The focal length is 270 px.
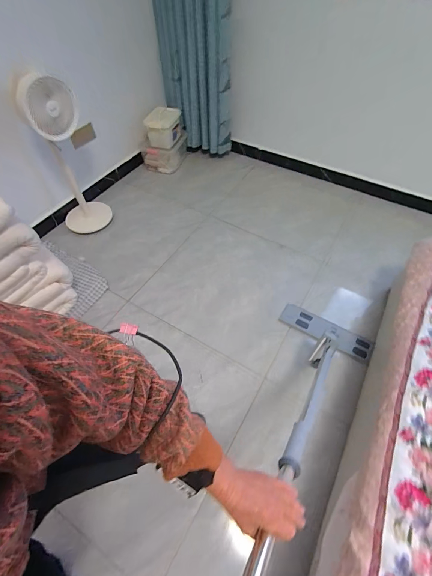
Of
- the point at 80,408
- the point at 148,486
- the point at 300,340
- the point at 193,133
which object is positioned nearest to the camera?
the point at 80,408

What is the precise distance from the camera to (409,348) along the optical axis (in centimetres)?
83.4

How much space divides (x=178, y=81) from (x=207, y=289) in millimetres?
1882

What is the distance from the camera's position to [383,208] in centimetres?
191.3

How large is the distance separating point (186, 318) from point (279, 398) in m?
0.569

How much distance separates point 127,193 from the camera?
2.047 m

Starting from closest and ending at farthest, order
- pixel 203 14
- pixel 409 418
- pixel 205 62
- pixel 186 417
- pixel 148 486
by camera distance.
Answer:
pixel 186 417
pixel 409 418
pixel 148 486
pixel 203 14
pixel 205 62

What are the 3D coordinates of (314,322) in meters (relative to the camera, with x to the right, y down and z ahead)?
(0.501, 0.173, 1.378)

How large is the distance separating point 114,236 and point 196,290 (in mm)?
728

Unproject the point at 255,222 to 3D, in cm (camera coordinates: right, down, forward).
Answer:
(26.7, -44.6, 186.9)

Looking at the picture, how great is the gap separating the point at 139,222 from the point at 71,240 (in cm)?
45.5

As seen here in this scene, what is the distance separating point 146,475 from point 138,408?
940mm

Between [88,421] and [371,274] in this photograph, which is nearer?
[88,421]

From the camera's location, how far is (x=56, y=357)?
20.1 cm

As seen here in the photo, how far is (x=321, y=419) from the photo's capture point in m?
1.110

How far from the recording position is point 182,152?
7.687ft

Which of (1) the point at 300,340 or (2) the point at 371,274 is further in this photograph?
(2) the point at 371,274

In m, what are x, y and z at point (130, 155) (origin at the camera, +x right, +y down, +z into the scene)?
(-0.689, -1.062, 2.234)

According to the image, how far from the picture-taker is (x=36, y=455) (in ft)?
0.611

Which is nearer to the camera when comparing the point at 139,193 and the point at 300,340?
the point at 300,340

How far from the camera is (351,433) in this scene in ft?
3.502

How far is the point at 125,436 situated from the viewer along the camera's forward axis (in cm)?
29.4

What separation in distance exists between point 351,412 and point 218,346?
64.1cm
